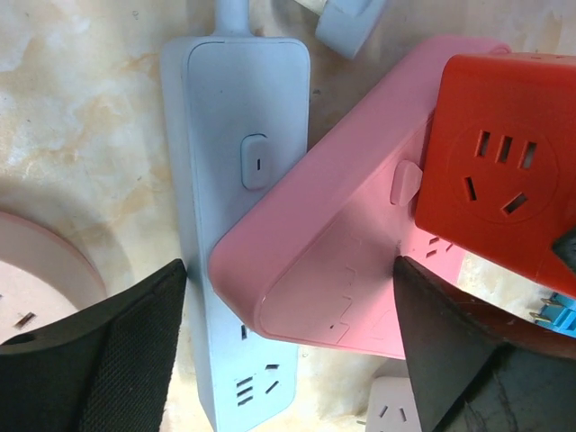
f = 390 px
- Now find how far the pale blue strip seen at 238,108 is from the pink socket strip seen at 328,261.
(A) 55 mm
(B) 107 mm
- A
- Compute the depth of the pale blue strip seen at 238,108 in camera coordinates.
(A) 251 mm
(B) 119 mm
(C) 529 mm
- B
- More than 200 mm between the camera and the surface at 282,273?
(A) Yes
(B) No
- B
